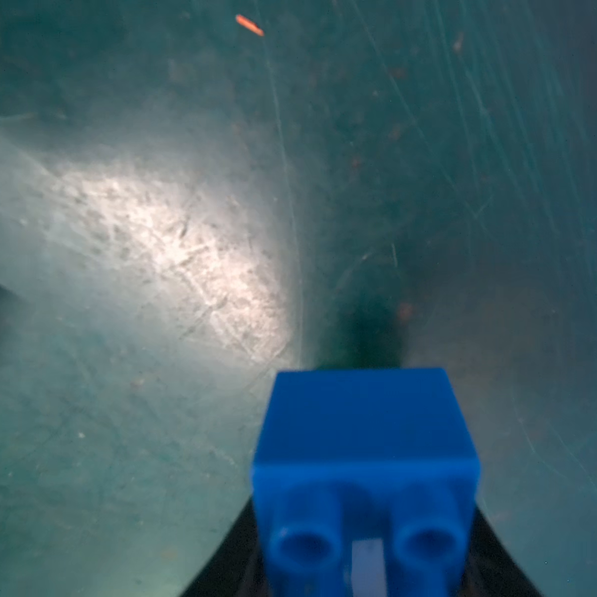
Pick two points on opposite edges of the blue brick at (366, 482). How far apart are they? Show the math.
True span ≈ 4.1 cm
Edge pixels: (251, 482), (478, 482)
Span in the image = 478 - 251 = 227 px
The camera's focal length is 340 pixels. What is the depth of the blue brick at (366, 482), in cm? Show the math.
Distance from the camera = focal length * true span / span in the image = 340 * 4.1 / 227 = 6.1 cm
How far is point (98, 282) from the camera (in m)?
0.096
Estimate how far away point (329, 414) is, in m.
0.069
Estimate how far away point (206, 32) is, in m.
0.075
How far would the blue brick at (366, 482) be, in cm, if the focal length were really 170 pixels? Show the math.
Distance from the camera = focal length * true span / span in the image = 170 * 4.1 / 227 = 3.1 cm
